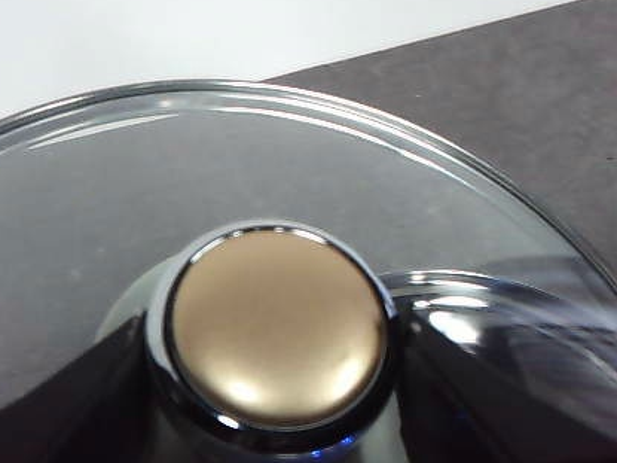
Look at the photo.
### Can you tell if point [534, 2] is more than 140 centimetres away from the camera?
No.

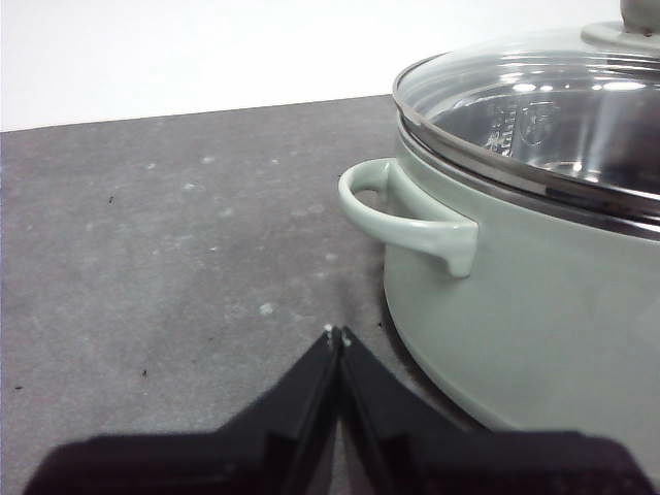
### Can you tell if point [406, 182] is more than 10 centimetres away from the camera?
Yes.

